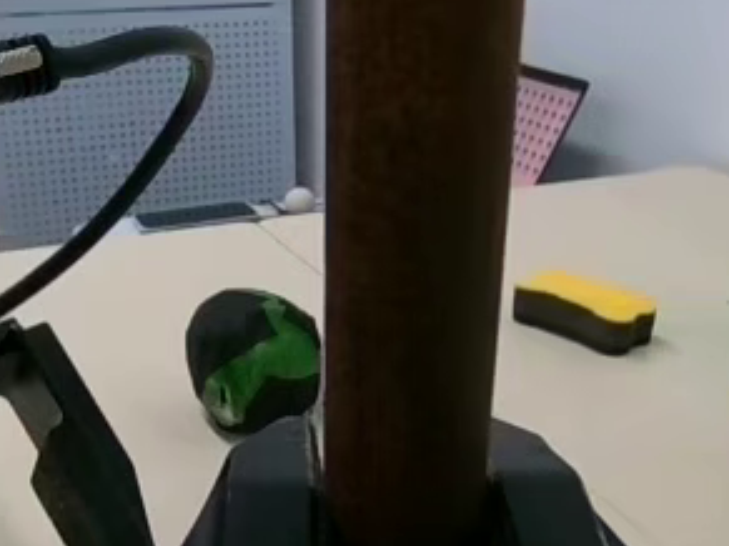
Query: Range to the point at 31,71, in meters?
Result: 0.169
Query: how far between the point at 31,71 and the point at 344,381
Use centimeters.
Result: 12.2
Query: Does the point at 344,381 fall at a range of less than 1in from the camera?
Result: No
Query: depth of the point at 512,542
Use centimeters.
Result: 7.0
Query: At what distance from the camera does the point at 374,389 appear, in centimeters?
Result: 6.8
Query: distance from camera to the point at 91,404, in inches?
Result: 7.5
